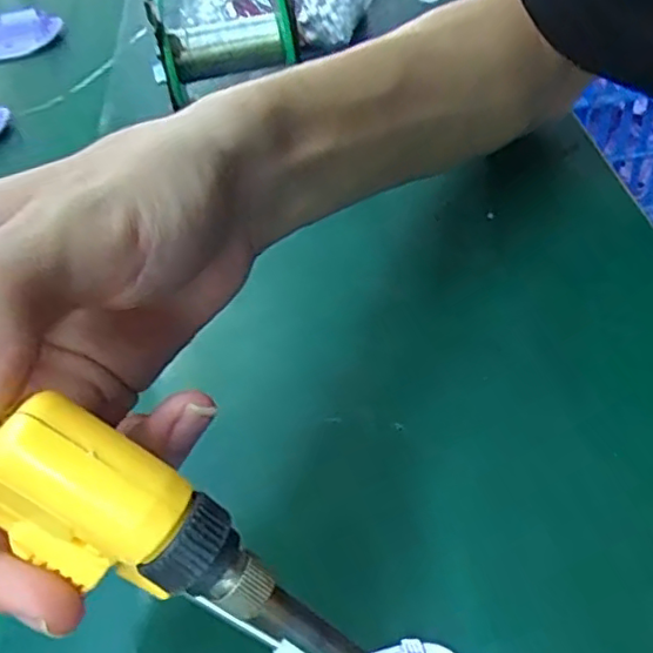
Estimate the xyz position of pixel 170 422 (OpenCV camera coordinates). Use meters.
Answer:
(-0.036, 0.023, 0.162)

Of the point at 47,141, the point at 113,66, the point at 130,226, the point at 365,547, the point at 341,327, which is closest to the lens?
the point at 130,226

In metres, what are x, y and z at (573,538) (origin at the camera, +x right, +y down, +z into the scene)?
(0.092, 0.079, 0.252)

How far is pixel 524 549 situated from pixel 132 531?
170mm

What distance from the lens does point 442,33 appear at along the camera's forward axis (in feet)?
1.018

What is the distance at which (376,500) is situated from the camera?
0.269 metres

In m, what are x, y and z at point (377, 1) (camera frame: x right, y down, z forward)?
(0.041, -0.259, 0.571)

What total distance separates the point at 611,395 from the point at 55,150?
16.66 inches

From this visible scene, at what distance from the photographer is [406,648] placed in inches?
8.48

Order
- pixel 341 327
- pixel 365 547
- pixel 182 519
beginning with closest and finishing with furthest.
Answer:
pixel 182 519 → pixel 365 547 → pixel 341 327

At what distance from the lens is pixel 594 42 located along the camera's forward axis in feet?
0.997

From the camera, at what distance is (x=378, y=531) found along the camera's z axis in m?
0.262

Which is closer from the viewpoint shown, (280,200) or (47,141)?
(280,200)

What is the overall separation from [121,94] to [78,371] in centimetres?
34.9

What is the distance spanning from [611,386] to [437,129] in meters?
0.132

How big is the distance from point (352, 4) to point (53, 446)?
47.6cm

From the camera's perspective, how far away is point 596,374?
0.301 m

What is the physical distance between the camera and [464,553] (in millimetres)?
252

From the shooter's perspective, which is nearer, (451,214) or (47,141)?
(451,214)

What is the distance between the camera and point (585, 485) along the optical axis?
0.268 meters

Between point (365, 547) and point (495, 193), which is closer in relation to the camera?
point (365, 547)

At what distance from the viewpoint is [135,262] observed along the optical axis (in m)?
0.155

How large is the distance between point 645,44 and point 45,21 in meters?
0.478
